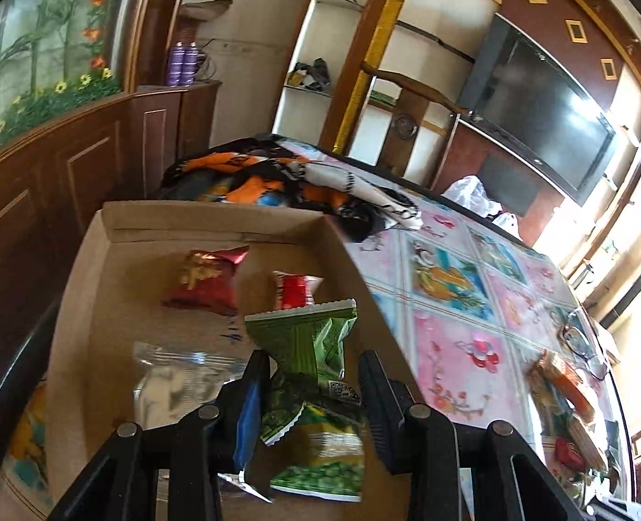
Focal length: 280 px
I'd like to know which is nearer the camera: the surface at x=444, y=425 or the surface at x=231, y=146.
The surface at x=444, y=425
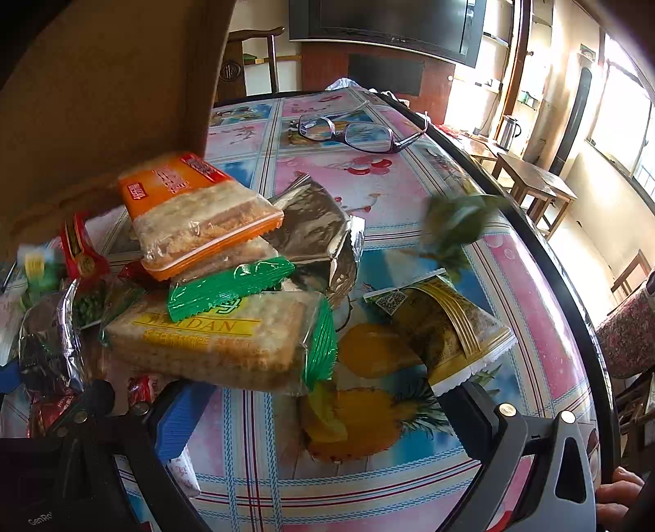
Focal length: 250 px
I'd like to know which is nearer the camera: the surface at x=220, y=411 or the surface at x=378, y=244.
The surface at x=220, y=411
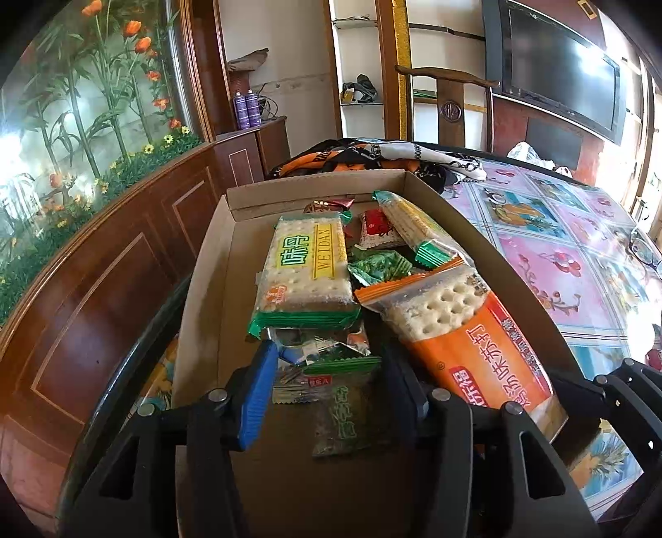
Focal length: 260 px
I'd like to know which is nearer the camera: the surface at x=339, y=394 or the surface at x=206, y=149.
The surface at x=339, y=394
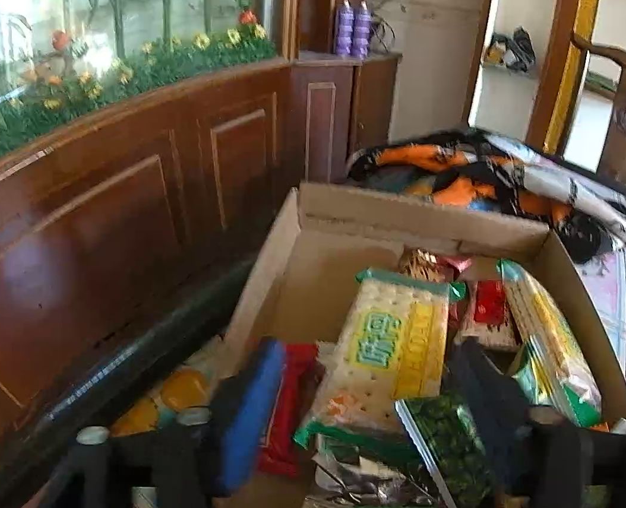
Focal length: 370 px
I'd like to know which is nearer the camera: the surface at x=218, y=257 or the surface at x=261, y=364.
The surface at x=261, y=364
